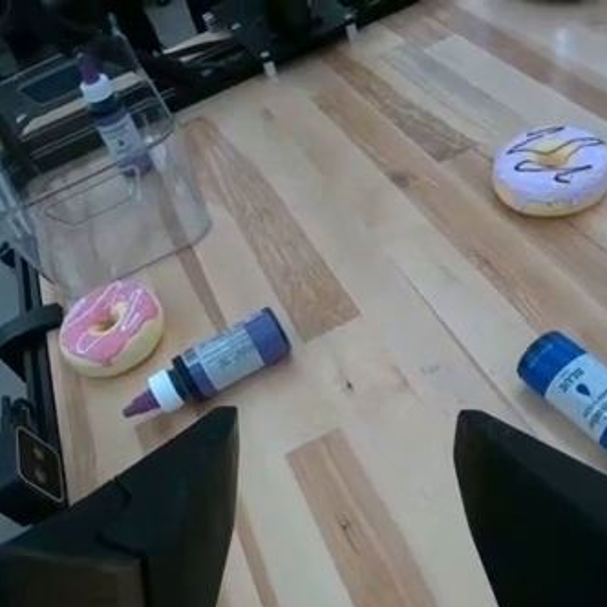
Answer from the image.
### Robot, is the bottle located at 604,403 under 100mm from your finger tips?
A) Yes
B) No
B) No

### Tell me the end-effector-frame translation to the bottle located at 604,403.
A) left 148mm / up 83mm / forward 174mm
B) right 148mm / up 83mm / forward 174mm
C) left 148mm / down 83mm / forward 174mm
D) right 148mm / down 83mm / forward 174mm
D) right 148mm / down 83mm / forward 174mm

